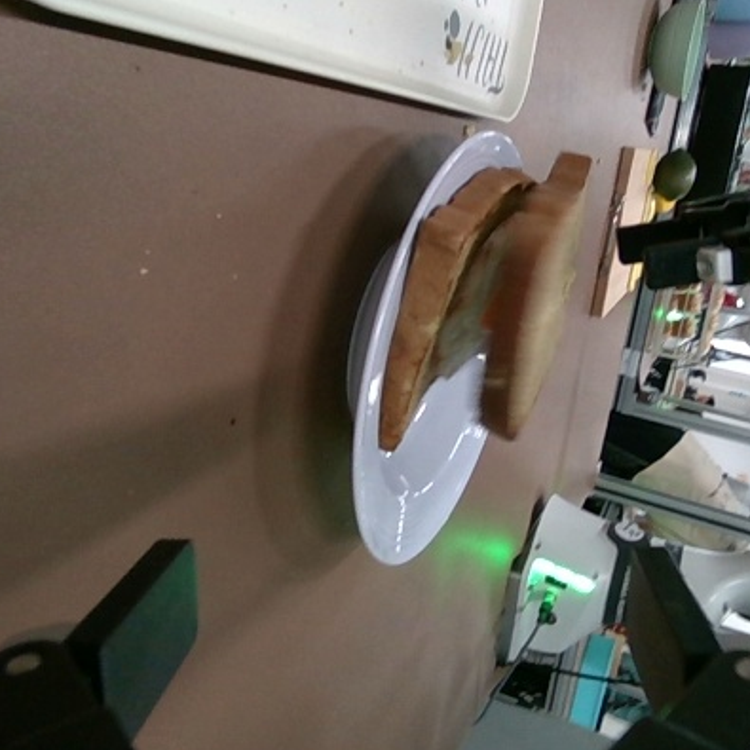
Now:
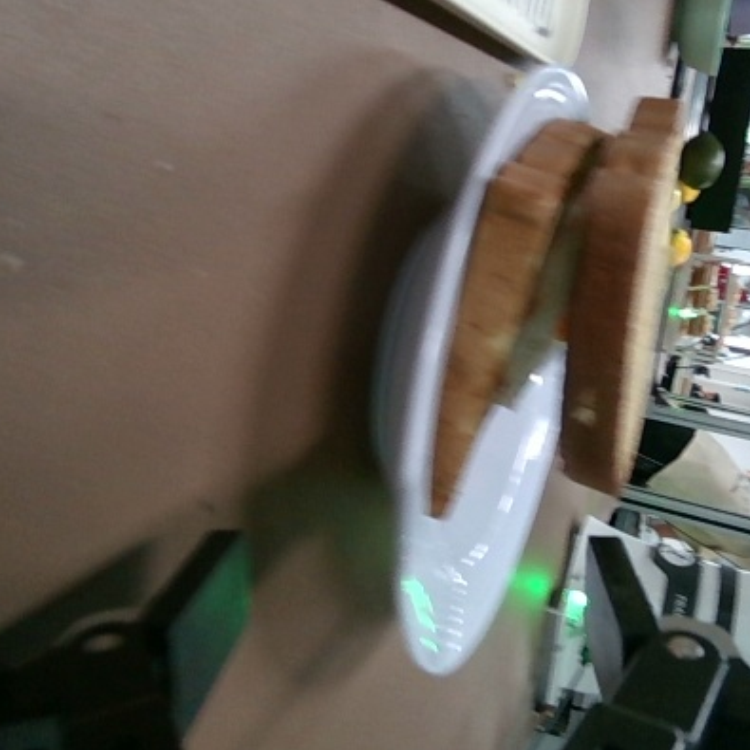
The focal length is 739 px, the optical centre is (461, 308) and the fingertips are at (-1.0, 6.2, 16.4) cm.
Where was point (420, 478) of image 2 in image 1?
[372, 418]
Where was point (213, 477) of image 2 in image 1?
[230, 405]
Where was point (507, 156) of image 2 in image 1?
[442, 199]
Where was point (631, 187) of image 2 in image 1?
[528, 226]
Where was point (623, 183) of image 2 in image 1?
[524, 223]
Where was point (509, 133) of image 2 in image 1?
[442, 187]
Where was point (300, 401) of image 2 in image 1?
[294, 362]
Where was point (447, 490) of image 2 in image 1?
[396, 431]
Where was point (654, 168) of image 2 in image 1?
[555, 216]
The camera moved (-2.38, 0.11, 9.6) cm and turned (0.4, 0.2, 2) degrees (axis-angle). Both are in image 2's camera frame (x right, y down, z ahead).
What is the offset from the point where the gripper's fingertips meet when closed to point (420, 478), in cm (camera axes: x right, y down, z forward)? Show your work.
Same point in image 1: (372, 418)
Lens distortion: small
Corrected for the turn = (372, 418) rotated by (-0.4, -0.2, -2) degrees = (373, 426)
Shift in y = 426 - 478 = -52 px
Pixels from centre = 426 - 308 = 118 px
Depth = (focal length * move down - pixels from centre * move ahead) / shift = (739 * 0.11 - 118 * 9.6) / (-52) = (81.29 - 1132.8) / (-52) = -1051.51 / (-52) = 20.2 cm
Right of the camera = (x - centre x) * depth / focal length = (420 - 461) * 20.2 / 739 = -1.1 cm
Down from the camera = (y - centre y) * depth / focal length = (478 - 308) * 20.2 / 739 = 4.6 cm
From the fingertips = (right, down, depth) - fingertips = (-1.1, 4.6, 20.2) - (-1.0, 6.2, 16.4) = (-0.1, -1.6, 3.8) cm
Would the fingertips close on that exact spot? no
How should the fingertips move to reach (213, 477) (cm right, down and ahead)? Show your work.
Same point in image 1: (230, 405)
Lens distortion: small
Corrected for the turn = (230, 405) rotated by (-0.4, -0.2, -2) degrees = (231, 418)
Shift in y = 418 - 477 = -59 px
Pixels from centre = 418 - 308 = 110 px
Depth = (focal length * move down - pixels from centre * move ahead) / shift = (739 * 0.11 - 110 * 9.6) / (-59) = (81.29 - 1056) / (-59) = -974.71 / (-59) = 16.5 cm
Right of the camera = (x - centre x) * depth / focal length = (213 - 461) * 16.5 / 739 = -5.5 cm
Down from the camera = (y - centre y) * depth / focal length = (477 - 308) * 16.5 / 739 = 3.8 cm
From the fingertips = (right, down, depth) - fingertips = (-5.5, 3.8, 16.5) - (-1.0, 6.2, 16.4) = (-4.5, -2.4, 0.1) cm
Would the fingertips close on that exact spot? no
